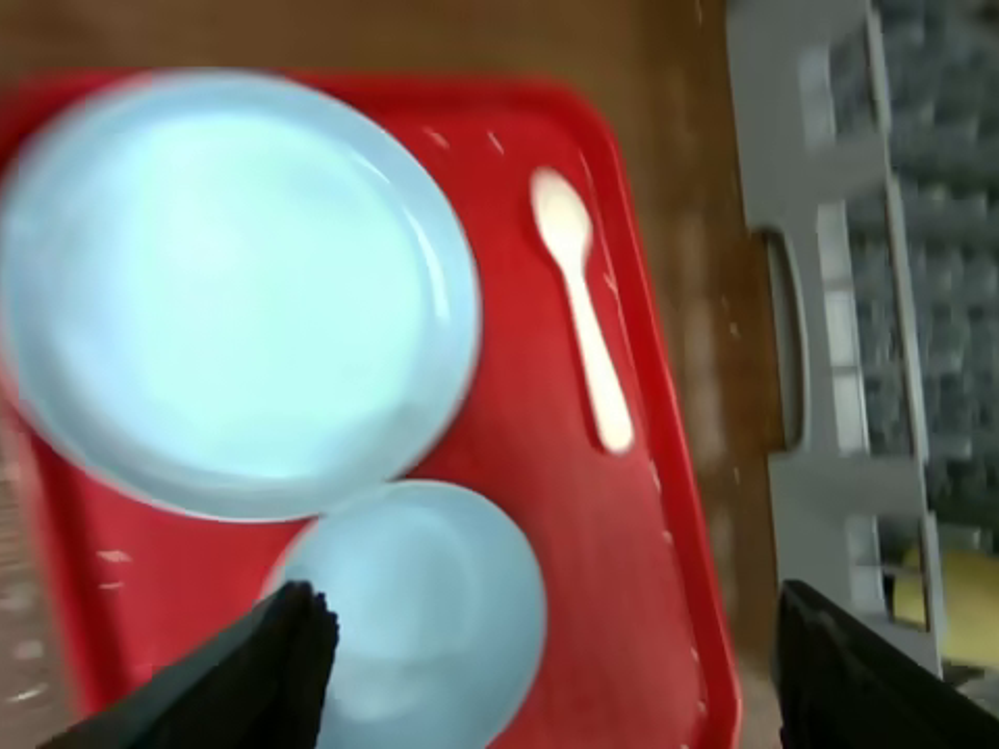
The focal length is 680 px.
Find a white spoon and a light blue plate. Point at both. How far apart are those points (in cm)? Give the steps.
White spoon: pixel (558, 207), depth: about 37.0 cm
Light blue plate: pixel (229, 277), depth: about 28.6 cm
Difference in the image plane: about 15.0 cm
Depth difference = 37.0 - 28.6 = 8.4 cm
Total distance = sqrt(difference in the image plane^2 + depth difference^2) = sqrt(15.0^2 + 8.4^2) = 17.2 cm
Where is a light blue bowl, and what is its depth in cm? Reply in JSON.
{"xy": [419, 562], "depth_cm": 31.8}
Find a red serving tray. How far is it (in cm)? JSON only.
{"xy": [157, 573], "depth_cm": 26.8}
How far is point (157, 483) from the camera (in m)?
0.258
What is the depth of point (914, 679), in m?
0.065
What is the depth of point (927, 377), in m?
0.511
